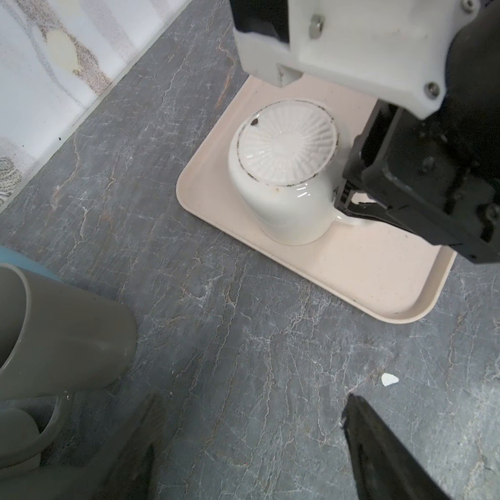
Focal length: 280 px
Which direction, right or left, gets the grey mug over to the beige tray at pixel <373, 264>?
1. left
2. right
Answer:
2. right
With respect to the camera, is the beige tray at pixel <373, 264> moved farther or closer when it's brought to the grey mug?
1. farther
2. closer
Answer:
2. closer
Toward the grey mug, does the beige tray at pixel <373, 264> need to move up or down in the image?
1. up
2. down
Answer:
2. down
